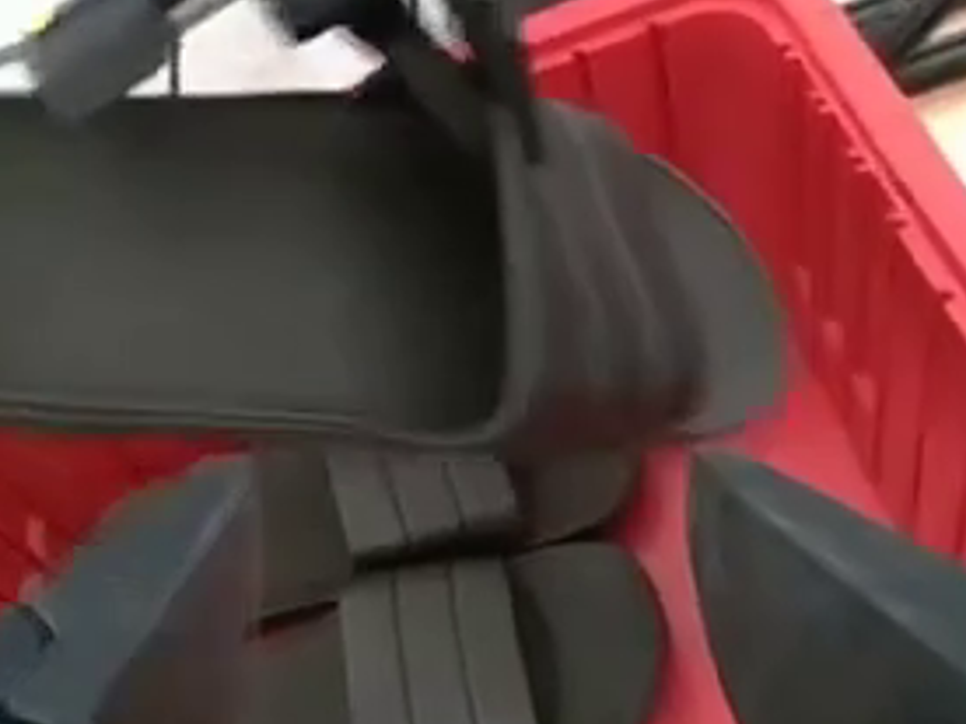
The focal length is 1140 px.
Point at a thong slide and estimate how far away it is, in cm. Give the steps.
Pixel: (257, 267)
Edge pixels: (297, 439), (312, 96)
Span in pixels = √((312 − 297)² + (439 − 96)²) = 343 px
Actual span ≈ 9.3 cm
Depth = focal length × actual span / span in pixels = 1140 × 9.3 / 343 = 30.9 cm
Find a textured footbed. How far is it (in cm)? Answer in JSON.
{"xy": [589, 617], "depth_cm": 48.6}
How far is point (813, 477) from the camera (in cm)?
52.3
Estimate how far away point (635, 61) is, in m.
0.488
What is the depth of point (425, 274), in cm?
30.7
